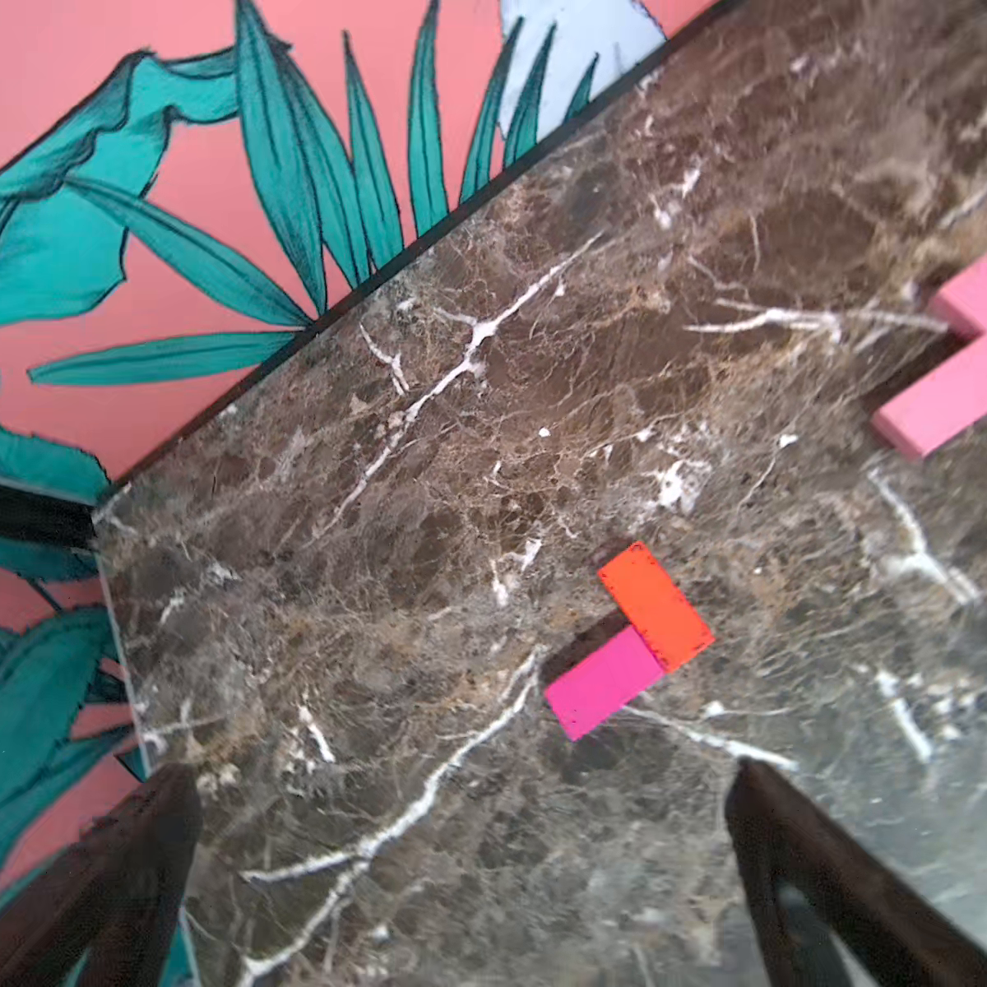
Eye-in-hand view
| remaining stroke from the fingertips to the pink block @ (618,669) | 16 centimeters |
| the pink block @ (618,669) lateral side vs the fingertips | right |
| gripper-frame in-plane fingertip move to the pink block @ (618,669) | right: 9 centimeters; down: 13 centimeters |
